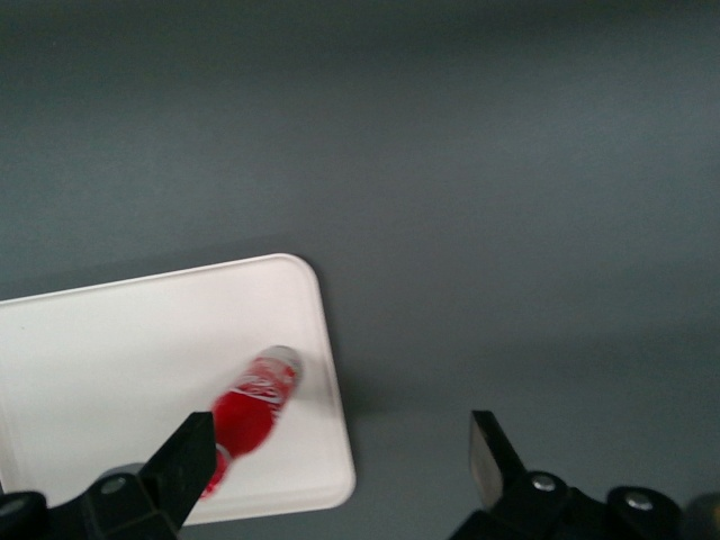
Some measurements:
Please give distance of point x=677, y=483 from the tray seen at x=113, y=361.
0.585 m.
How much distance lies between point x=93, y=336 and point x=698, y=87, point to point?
0.623 m.
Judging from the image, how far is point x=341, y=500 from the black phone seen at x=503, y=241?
This image doesn't seem to have a black phone in it.
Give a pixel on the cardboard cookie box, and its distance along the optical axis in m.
I can't see the cardboard cookie box here.
